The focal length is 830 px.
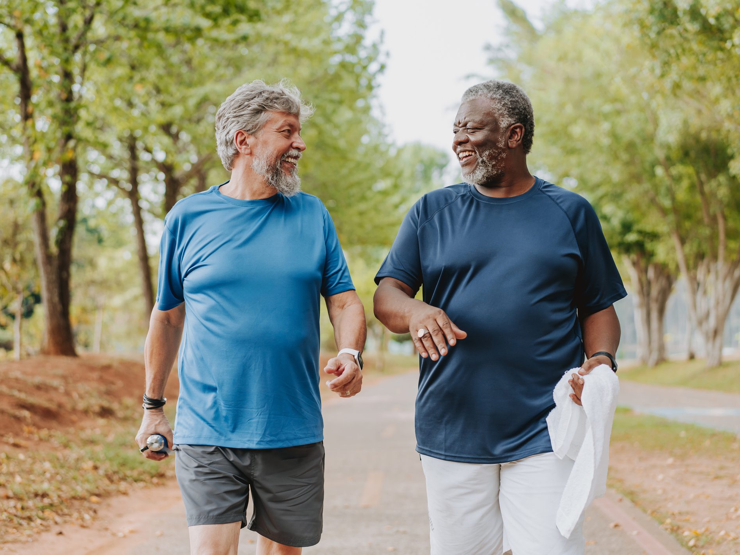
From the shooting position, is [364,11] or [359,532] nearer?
[359,532]

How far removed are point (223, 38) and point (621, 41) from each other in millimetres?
11643

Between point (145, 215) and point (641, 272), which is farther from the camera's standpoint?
point (641, 272)

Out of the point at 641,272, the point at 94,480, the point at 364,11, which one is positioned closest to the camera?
the point at 94,480

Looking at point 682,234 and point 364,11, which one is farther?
point 682,234

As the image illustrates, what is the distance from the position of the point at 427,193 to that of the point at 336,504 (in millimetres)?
5007

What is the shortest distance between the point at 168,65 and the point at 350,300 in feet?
34.4

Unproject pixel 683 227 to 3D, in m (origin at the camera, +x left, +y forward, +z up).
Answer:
(-9.85, 26.06, 1.57)

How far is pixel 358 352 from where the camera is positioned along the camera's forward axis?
316cm

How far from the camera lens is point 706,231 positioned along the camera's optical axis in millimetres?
24823

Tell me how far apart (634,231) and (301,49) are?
16.7 m

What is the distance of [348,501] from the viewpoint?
7.58 m

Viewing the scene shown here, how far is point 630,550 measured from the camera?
5.76 meters

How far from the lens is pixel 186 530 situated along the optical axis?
21.2 feet

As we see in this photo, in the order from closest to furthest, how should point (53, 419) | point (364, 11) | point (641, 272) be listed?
point (53, 419), point (364, 11), point (641, 272)

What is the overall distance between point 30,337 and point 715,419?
2587 cm

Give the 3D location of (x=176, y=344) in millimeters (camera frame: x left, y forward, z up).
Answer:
(793, 3373, -275)

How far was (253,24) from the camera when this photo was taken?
47.0ft

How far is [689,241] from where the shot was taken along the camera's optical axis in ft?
86.0

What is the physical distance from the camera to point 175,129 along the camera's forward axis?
17767 millimetres

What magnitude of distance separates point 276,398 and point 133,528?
160 inches

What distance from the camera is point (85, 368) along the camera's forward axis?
1411cm

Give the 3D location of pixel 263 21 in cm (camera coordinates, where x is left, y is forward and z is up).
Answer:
(180, 1389, 430)
